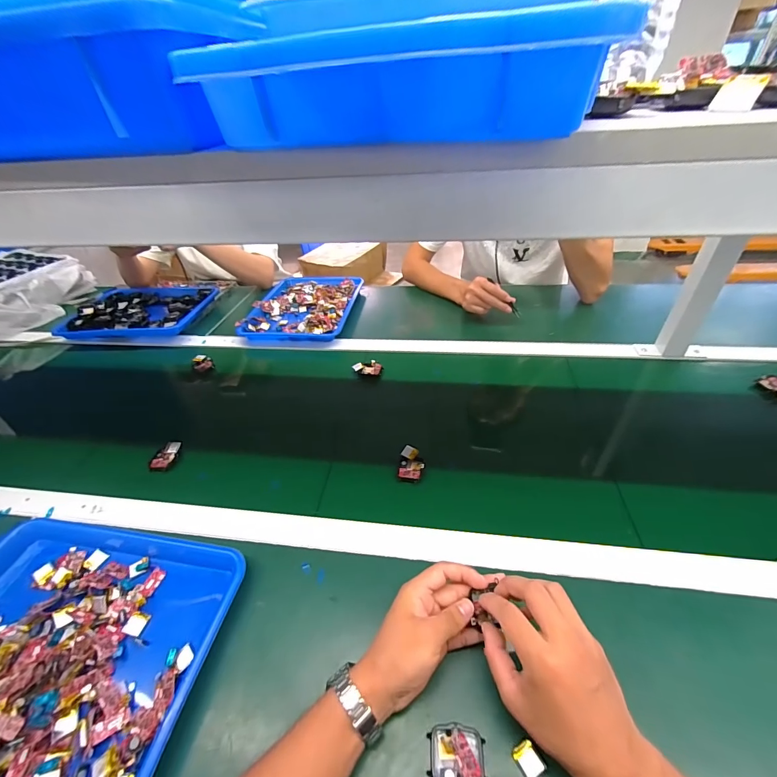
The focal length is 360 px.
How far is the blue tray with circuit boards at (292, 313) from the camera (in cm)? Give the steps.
Opposite edges: (236, 324), (345, 323)
Actual size: about 28.6 cm
Size in pixels = sqrt((345 - 236)^2 + (324 - 323)^2) = 109 px
Distance from the camera = focal length * actual size / size in pixels = 360 * 28.6 / 109 = 94.5 cm
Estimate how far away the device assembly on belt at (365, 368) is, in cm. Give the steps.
Opposite edges: (352, 366), (383, 369)
Actual size: about 6.3 cm
Size in pixels = sqrt((383 - 352)^2 + (369 - 366)^2) = 31 px
Distance from the camera = focal length * actual size / size in pixels = 360 * 6.3 / 31 = 73.2 cm
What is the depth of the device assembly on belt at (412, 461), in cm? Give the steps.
Opposite edges: (410, 445), (410, 482)
Actual size: about 5.5 cm
Size in pixels = 482 - 445 = 37 px
Distance from the camera = focal length * actual size / size in pixels = 360 * 5.5 / 37 = 53.5 cm
